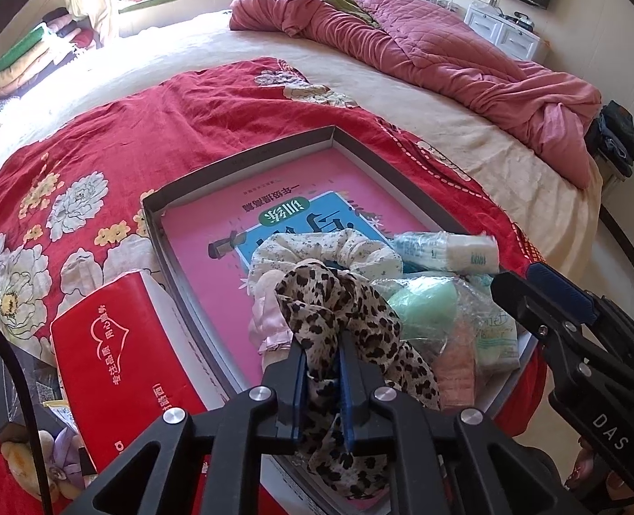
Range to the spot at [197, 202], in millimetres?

245 millimetres.

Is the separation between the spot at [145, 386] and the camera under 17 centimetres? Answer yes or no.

Yes.

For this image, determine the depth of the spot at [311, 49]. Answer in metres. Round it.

0.62 metres.

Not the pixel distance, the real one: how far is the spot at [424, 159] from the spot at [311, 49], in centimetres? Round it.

56 centimetres.

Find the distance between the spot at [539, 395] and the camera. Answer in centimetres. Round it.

19 centimetres.

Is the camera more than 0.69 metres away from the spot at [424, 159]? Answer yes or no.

No.

